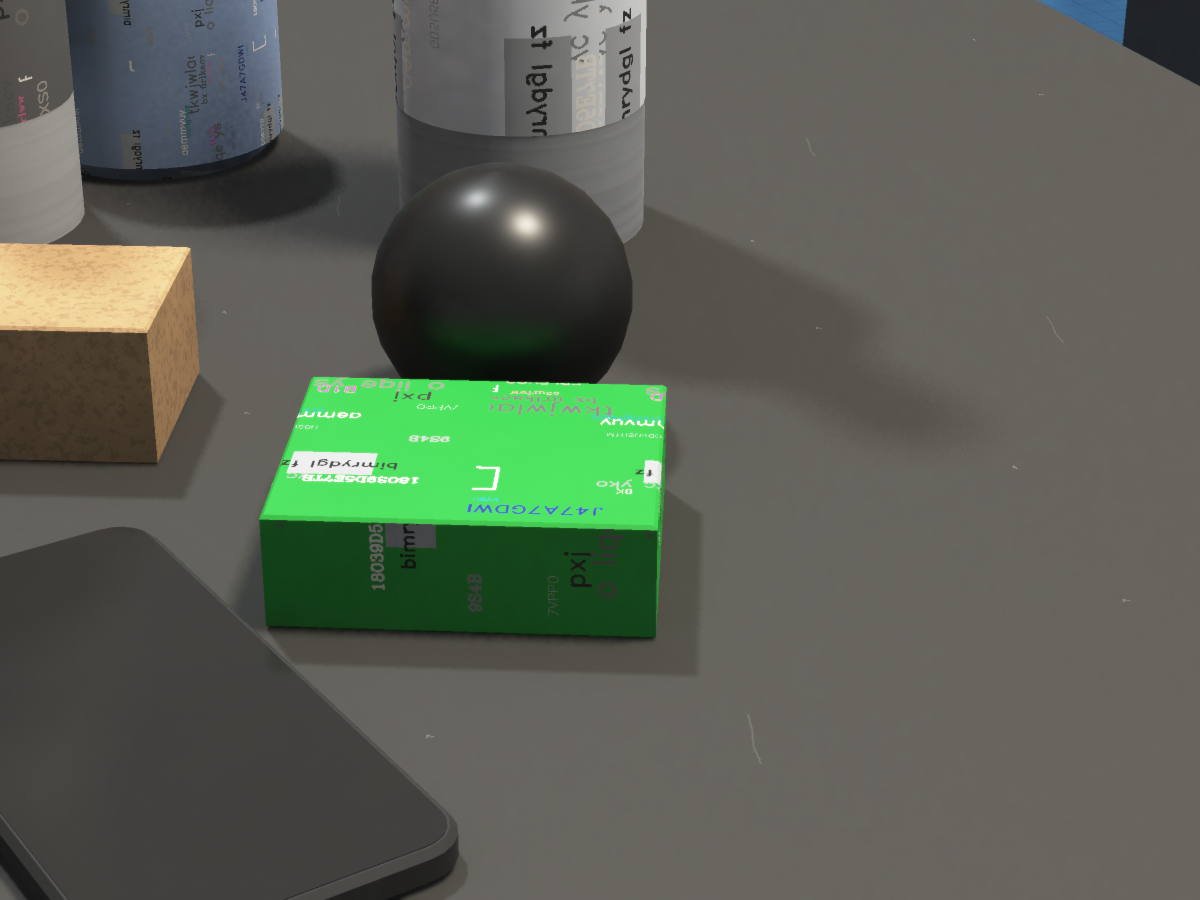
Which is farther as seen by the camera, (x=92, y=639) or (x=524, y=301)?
(x=524, y=301)

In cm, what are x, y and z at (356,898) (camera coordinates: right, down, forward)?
(-4.4, 8.2, 44.8)

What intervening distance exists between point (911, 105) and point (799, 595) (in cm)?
35.6

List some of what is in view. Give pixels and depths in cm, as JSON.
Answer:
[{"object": "ball", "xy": [502, 280], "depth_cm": 59.5}]

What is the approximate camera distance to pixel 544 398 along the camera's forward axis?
584 mm

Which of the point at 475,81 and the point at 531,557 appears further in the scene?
the point at 475,81

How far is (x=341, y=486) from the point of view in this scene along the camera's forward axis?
0.543 metres

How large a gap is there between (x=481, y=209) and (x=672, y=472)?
0.264ft

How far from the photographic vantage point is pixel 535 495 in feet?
1.770

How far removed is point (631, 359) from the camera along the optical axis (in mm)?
673

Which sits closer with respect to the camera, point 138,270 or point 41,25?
point 138,270

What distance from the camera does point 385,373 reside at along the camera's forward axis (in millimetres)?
664

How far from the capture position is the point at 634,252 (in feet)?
2.441

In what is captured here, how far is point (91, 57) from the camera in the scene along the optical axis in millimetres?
776

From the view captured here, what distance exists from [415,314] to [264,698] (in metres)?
0.133

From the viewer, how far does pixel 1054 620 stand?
548mm

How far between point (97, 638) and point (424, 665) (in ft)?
0.228

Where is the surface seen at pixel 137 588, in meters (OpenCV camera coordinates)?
(-0.102, 0.030, 0.542)
